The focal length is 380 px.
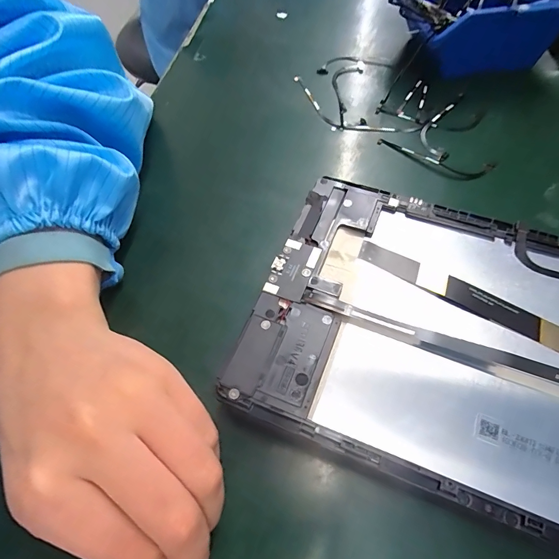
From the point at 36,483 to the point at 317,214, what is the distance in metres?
0.18

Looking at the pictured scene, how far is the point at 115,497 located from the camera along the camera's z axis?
0.403ft

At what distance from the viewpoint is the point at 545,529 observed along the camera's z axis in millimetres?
142

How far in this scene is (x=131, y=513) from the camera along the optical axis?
0.12m

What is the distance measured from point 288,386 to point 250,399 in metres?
0.02

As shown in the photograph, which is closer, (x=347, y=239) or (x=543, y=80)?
(x=347, y=239)

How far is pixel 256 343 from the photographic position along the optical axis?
0.595ft

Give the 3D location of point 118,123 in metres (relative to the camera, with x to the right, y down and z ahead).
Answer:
(-0.100, -0.097, 0.233)

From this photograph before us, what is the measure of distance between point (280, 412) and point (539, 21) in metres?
0.35

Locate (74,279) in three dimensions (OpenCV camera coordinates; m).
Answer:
(-0.103, 0.000, 0.188)

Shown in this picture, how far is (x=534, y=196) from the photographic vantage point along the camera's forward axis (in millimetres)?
260

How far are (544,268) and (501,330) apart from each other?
5.1cm

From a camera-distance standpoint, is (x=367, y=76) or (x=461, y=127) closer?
(x=461, y=127)

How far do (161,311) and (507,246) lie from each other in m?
0.20

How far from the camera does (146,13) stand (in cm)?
78.0

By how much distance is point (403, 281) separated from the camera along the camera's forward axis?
0.20 m

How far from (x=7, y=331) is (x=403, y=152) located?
10.86 inches

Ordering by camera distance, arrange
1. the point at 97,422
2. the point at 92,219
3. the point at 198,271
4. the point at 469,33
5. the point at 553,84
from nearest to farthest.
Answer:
1. the point at 97,422
2. the point at 92,219
3. the point at 198,271
4. the point at 469,33
5. the point at 553,84

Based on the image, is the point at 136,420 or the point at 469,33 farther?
the point at 469,33

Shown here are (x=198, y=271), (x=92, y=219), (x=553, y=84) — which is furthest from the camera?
(x=553, y=84)

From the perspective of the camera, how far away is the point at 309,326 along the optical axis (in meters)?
0.18

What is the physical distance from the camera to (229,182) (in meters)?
0.28

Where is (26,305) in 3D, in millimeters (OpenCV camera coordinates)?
(-115, 12, 171)
